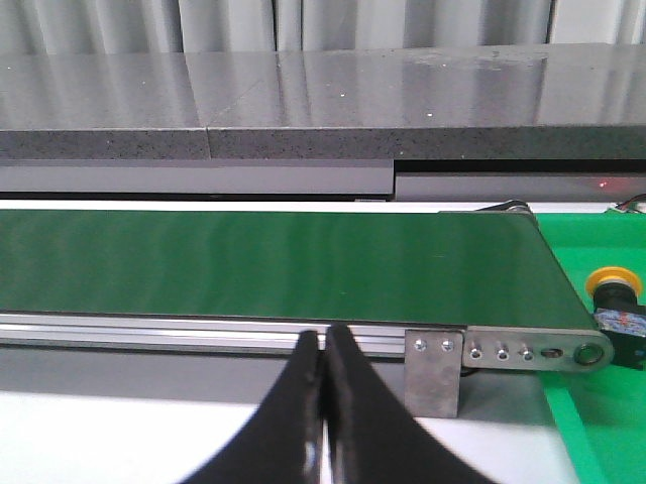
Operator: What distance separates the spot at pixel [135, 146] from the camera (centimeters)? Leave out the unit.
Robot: 60
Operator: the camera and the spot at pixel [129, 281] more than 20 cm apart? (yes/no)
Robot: Yes.
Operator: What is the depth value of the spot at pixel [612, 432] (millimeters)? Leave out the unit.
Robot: 303
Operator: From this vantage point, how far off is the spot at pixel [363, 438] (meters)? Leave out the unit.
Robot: 0.07
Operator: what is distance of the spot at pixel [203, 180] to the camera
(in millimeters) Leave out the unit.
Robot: 630
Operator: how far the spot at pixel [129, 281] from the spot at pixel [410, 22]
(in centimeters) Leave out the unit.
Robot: 97
